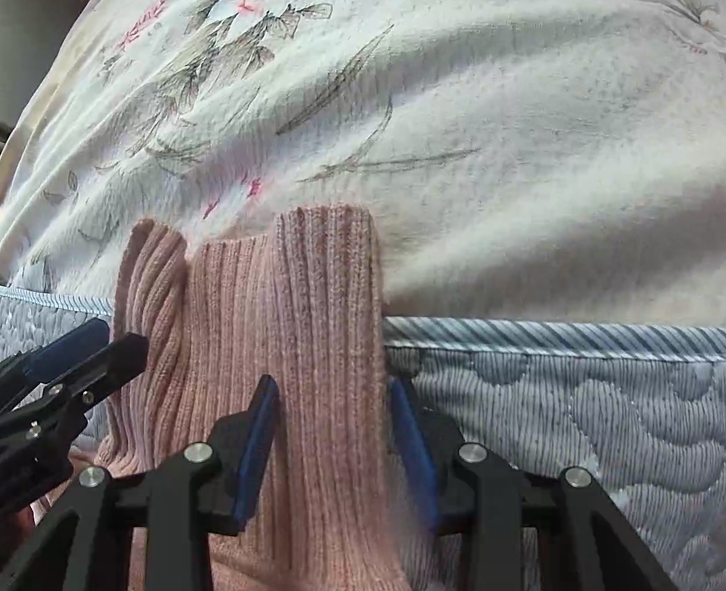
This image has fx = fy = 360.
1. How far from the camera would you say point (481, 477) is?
Roughly 2.7 in
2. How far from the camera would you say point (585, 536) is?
Roughly 2.0 in
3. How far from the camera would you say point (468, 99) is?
Roughly 5.0 in
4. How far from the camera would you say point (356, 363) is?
Roughly 4.5 in
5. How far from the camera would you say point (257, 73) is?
Roughly 6.9 in
